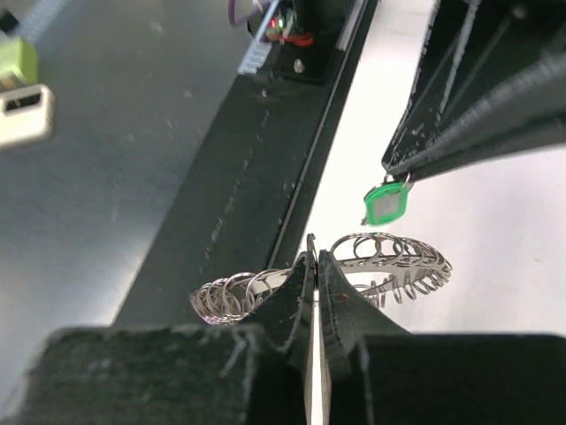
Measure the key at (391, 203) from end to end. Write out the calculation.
Real size ≈ 2.2 cm
Edges: (364, 203), (407, 203)
Size in the image = 407 − 364 = 43 px
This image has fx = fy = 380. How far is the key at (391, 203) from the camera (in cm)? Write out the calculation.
Distance from the camera = focal length × real size ÷ size in the image = 380 × 2.2 ÷ 43 = 19.4 cm
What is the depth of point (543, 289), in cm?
35.3
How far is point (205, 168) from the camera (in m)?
0.443
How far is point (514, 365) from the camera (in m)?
0.031
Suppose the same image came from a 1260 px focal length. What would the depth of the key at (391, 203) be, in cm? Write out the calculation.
Distance from the camera = focal length × real size ÷ size in the image = 1260 × 2.2 ÷ 43 = 64.5 cm
